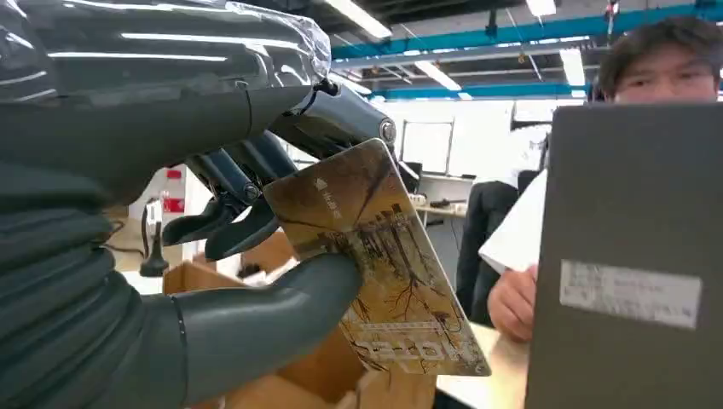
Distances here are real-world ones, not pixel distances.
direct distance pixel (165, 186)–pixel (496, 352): 75cm.
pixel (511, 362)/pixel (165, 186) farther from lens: Pixel (165, 186).
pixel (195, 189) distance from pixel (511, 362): 48cm.
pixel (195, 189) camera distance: 54cm.
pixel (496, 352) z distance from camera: 43cm.
